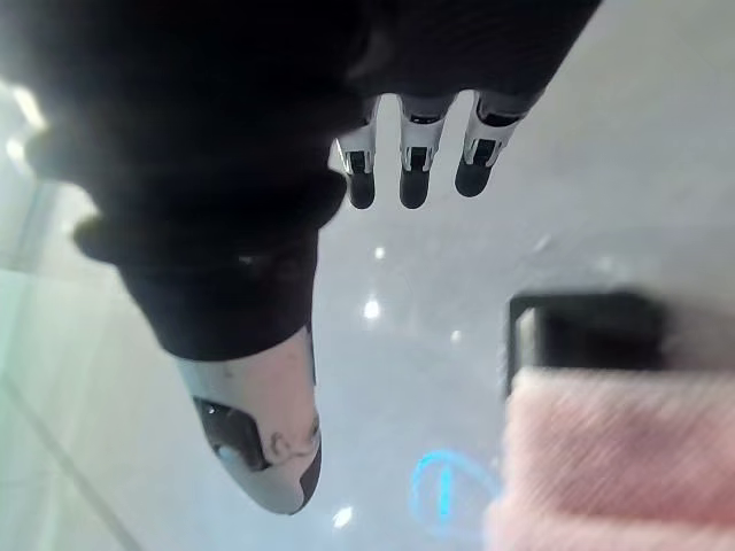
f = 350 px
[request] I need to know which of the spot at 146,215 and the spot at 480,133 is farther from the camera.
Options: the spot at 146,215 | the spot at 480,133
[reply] the spot at 480,133
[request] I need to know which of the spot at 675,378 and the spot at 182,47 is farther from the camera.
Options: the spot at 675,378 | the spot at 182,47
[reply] the spot at 675,378
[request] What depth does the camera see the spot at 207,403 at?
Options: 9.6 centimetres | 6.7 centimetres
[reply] 6.7 centimetres
